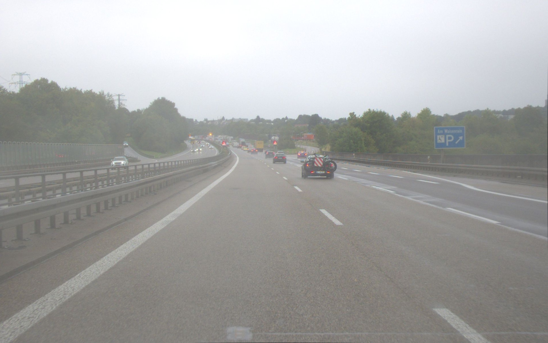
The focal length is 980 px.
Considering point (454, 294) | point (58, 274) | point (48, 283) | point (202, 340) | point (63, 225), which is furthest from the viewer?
point (63, 225)

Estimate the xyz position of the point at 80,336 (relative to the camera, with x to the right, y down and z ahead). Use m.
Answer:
(-1.62, 1.41, 8.28)

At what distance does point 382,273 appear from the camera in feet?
42.0

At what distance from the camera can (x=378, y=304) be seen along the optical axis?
10193 mm

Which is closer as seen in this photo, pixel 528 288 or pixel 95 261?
pixel 528 288

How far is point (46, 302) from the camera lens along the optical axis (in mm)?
10150

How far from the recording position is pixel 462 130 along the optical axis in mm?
77766

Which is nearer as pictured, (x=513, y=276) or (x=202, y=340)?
(x=202, y=340)

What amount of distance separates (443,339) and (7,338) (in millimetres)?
3657

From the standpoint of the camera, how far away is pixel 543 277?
41.3ft

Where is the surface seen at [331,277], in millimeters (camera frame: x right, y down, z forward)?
(748, 1366, 12258)

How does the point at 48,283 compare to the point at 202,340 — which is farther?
the point at 48,283

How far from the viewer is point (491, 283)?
1190 centimetres

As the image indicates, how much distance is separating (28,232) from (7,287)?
5.18 meters

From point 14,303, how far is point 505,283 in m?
5.78

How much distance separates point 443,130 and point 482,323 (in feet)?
228

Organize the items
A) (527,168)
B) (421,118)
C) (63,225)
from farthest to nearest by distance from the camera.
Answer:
(421,118) → (527,168) → (63,225)

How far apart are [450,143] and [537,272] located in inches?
2581

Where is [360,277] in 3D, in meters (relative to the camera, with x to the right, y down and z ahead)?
(1.11, 1.38, 12.42)

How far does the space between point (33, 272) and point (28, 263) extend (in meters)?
0.38

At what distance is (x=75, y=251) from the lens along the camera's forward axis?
50.4 feet

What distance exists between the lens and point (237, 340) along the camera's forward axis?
321 inches

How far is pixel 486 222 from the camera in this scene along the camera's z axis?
74.5ft
